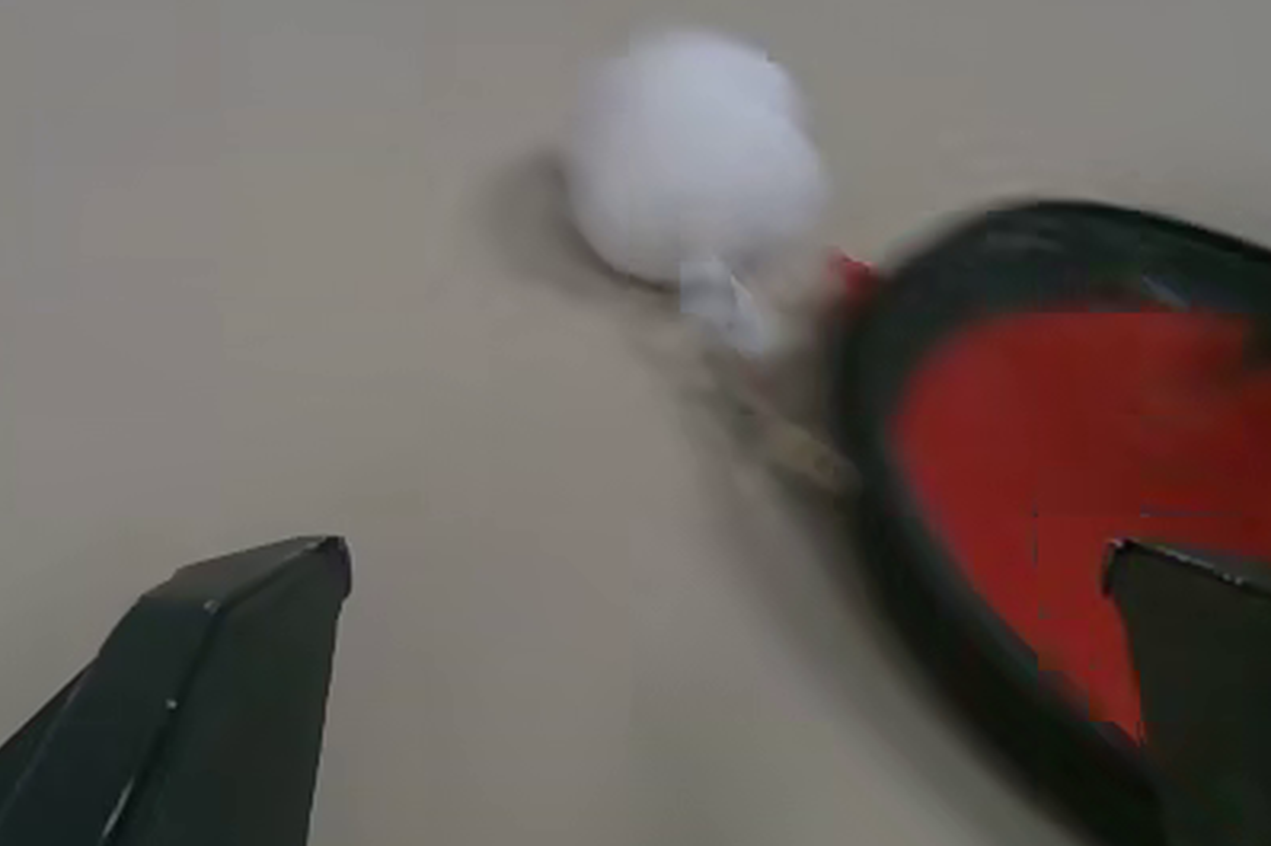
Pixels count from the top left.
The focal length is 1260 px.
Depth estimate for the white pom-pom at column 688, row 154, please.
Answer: 26.5 cm
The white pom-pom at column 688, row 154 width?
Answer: 5.4 cm
